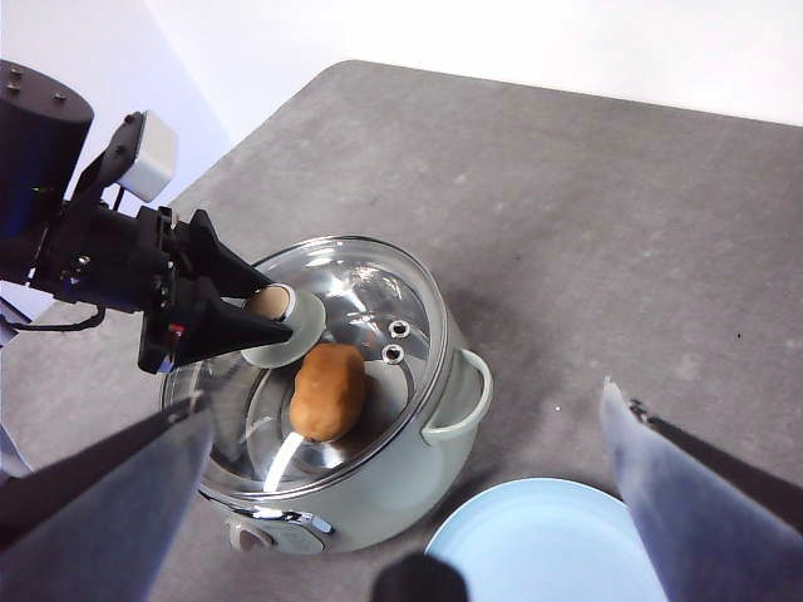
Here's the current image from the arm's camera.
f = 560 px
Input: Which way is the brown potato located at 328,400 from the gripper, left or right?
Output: Left.
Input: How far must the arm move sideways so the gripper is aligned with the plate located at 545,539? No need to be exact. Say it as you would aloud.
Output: Right ten centimetres.
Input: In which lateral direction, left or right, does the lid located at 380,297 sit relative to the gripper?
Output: Left.
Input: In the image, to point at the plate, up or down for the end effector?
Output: Down.
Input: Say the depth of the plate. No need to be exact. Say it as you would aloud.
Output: Forty-four centimetres.
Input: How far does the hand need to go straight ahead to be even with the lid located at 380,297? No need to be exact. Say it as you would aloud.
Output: Thirty-seven centimetres.
